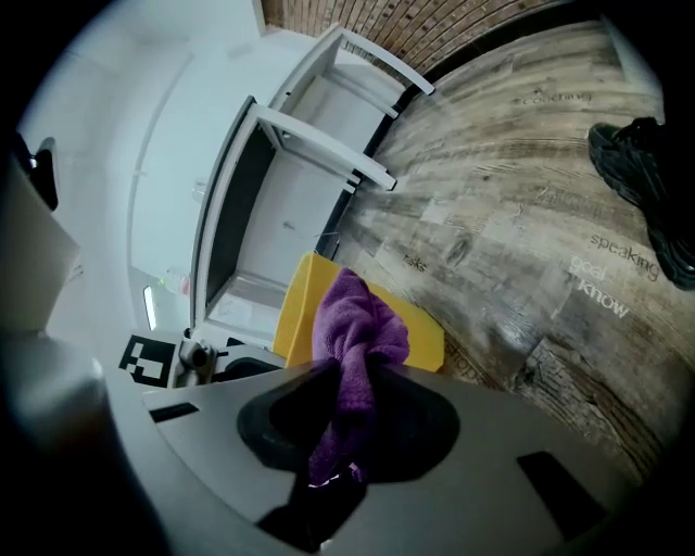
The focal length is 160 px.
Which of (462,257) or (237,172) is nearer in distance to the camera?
(462,257)

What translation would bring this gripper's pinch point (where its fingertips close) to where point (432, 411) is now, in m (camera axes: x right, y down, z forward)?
(0.038, -0.002, -0.057)

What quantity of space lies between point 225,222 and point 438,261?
3.389 feet

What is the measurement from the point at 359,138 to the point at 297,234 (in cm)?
101.2

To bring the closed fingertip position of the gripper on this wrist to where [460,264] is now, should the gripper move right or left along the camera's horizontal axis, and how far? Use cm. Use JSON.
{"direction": "right", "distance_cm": 24.3}

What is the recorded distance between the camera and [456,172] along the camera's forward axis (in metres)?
0.391

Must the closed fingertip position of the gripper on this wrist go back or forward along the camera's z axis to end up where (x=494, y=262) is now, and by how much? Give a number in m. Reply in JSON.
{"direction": "forward", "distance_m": 0.145}

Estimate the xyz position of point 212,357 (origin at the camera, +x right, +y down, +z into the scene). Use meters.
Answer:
(-0.156, 0.088, 0.139)

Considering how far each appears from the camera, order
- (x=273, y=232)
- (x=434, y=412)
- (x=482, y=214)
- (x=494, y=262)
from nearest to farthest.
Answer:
1. (x=434, y=412)
2. (x=494, y=262)
3. (x=482, y=214)
4. (x=273, y=232)

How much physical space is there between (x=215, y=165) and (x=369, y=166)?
652 mm

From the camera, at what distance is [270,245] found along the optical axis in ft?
4.496

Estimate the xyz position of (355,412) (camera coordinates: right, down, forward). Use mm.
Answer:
(2, 75, 78)

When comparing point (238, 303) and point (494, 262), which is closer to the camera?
point (494, 262)

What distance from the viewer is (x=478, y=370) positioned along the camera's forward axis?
21.7 cm

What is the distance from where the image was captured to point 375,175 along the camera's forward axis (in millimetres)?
672

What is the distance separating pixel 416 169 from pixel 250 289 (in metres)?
1.500

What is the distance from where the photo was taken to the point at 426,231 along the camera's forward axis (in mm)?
445

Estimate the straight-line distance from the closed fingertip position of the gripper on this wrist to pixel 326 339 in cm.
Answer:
1.6

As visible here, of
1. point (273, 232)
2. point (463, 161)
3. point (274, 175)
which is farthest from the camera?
point (273, 232)

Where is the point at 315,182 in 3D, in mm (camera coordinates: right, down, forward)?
(-310, -810, 1246)

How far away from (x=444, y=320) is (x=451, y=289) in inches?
2.73

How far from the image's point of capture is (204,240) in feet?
1.939

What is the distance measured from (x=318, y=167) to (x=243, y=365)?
1.450 m

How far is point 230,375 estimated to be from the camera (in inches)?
5.57

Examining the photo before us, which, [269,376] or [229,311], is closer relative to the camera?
[269,376]

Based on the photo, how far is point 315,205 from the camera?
133.3 centimetres

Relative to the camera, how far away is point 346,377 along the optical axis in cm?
9.2
